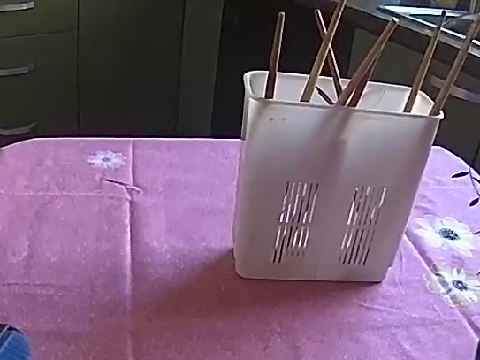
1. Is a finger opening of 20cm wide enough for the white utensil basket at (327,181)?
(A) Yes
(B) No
A
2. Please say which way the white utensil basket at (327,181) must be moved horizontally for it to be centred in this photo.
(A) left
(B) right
A
